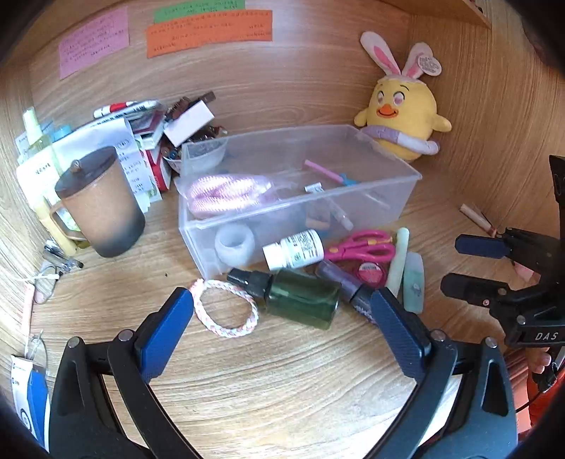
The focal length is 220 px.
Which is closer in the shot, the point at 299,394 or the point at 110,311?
the point at 299,394

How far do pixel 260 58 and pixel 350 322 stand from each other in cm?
40.3

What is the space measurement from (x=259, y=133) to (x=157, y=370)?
28.3 cm

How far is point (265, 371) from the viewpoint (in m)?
0.14

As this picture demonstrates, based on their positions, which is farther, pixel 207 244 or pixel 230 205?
pixel 207 244

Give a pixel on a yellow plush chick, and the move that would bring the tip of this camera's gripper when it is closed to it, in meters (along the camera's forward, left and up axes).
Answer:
[400, 112], offset (0.170, -0.208, 0.239)

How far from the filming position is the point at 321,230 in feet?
0.71

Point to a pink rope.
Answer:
[226, 191]

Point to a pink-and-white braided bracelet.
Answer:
[226,308]

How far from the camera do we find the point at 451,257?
221mm

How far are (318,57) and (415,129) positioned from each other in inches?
8.69

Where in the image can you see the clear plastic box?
(388, 208)

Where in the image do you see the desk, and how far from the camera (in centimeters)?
[282, 370], 14.5 centimeters

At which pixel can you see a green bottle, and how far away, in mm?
[299,298], 152 mm

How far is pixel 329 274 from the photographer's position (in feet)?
0.63

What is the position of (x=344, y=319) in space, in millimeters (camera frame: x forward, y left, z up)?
(177, -55, -81)

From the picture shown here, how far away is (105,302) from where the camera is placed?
171 millimetres

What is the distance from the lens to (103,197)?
0.17 m

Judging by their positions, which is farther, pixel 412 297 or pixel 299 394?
pixel 412 297

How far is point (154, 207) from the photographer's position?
11.05 inches

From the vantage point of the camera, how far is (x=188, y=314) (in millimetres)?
99

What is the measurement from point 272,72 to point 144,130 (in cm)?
23.9

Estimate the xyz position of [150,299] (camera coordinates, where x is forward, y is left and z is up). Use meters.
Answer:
(0.182, 0.134, -0.071)
